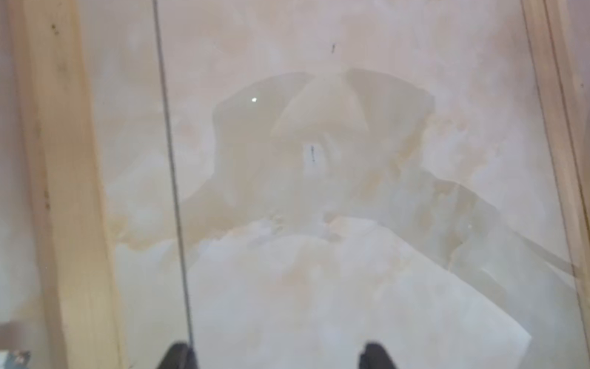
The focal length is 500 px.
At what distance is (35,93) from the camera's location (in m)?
0.133

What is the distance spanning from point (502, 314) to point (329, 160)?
0.147 meters

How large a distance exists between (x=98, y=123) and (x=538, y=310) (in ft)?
0.915

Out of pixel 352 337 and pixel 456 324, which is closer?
pixel 352 337

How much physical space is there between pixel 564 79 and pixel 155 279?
0.295 m

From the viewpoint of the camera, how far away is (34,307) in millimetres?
151

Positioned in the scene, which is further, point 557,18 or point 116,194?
point 557,18

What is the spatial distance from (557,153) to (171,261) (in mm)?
282

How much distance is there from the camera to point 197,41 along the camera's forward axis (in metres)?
0.182

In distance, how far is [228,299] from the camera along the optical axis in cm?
19.1

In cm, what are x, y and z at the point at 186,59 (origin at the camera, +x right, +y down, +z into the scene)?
(-4.1, -4.4, 17.9)

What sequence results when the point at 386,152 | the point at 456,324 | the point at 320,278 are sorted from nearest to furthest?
the point at 320,278
the point at 386,152
the point at 456,324

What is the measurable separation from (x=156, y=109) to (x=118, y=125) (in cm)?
1.4

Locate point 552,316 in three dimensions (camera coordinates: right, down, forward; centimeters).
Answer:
(15.8, 7.2, 33.3)

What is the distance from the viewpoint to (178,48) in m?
0.177

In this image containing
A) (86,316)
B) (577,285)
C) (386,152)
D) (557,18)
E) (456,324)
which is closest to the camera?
(86,316)

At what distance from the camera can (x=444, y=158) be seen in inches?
10.74

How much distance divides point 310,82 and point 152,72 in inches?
2.85

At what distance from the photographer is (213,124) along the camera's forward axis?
18.6cm

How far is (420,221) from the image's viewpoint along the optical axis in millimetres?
259

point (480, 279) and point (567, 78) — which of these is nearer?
point (480, 279)

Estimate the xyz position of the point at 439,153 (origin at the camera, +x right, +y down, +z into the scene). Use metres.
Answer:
(0.076, -0.017, 0.271)

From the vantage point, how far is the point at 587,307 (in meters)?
0.360
